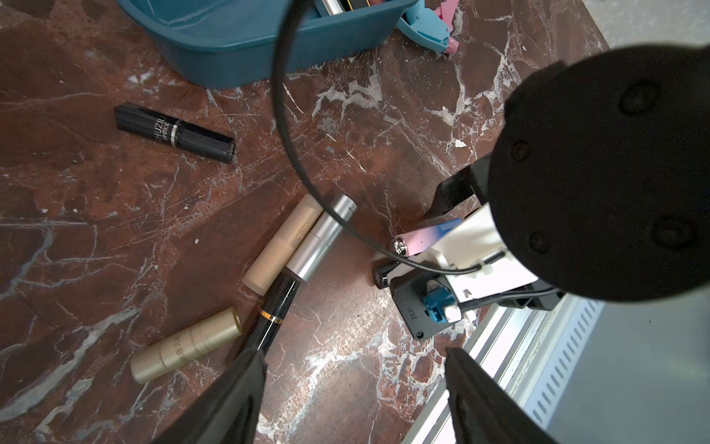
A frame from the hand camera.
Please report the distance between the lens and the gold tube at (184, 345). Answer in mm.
167 millimeters.

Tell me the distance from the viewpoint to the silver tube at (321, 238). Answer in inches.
8 inches.

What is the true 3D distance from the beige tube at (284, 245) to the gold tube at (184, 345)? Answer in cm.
9 centimeters.

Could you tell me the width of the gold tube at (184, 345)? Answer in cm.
2 centimeters.

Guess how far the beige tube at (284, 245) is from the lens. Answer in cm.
20 centimeters.

